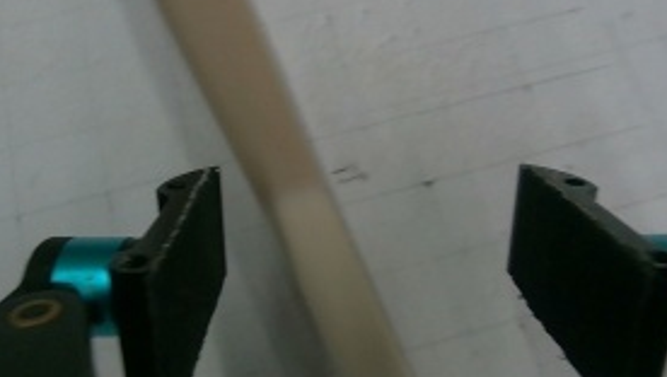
Q: Compared with the spot at pixel (259, 366), is the spot at pixel (646, 298) closer to the camera?
A: Yes.
Q: Compared with the spot at pixel (520, 66), is the spot at pixel (151, 320) closer to the camera?
A: Yes.
Q: For this image, determine the depth of the spot at pixel (293, 189). Give it in centimeters.
A: Approximately 13.6 centimeters.
Q: how far is the spot at pixel (151, 320) from the spot at pixel (293, 189) in real life
Give it in centimeters.
A: Approximately 7.1 centimeters.
Q: Less than 8 centimeters from the camera: is that where the spot at pixel (259, 235) is?
A: No.
Q: Give the depth of the spot at pixel (373, 126) relative to the camera. Give it in centimeters.
A: Approximately 14.4 centimeters.
